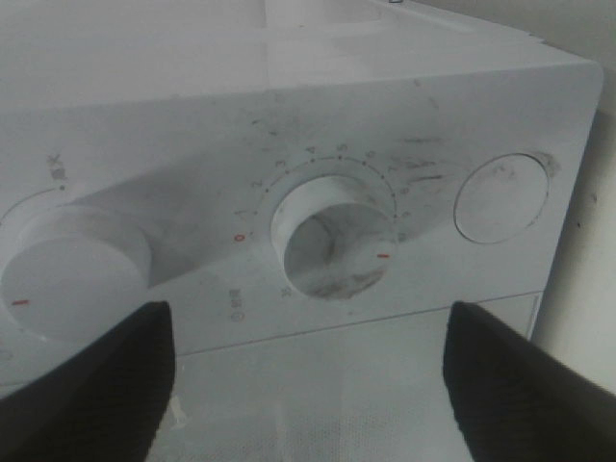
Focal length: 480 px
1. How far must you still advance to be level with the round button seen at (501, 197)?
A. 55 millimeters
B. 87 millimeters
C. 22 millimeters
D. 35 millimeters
A
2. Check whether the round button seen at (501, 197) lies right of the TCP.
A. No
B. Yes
B
